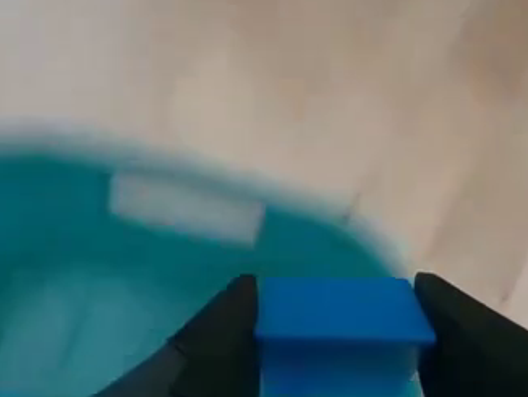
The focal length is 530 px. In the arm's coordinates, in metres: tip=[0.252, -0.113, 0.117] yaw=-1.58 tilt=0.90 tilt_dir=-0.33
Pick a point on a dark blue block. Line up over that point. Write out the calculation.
Dark blue block: at (345, 316)
Going straight down, the gripper lands at: (331, 302)
Offset right in the image ≈ -0.007 m (as if seen from straight overhead; perspective puts the point's pixel right of the landing spot)
Offset up in the image ≈ -0.008 m
Image right, in the arm's axes = (cos(yaw), sin(yaw)) = (cos(-1.58), sin(-1.58)) = (-0.009, -1.000)
Image up, in the arm's axes = (-sin(yaw), cos(yaw)) = (1.000, -0.009)
Move = offset right * image right + offset up * image up = -0.007 * (-0.009, -1.000) + (-0.008) * (1.000, -0.009) = (-0.008, 0.007) m
Target = tip + move = (0.252, -0.113) + (-0.008, 0.007) = (0.244, -0.106) m
Distance to move = sqrt((-0.008)^2 + 0.007^2) = 0.011 m
Lined up already (within 0.02 m)? 0.011 < 0.02, so yes
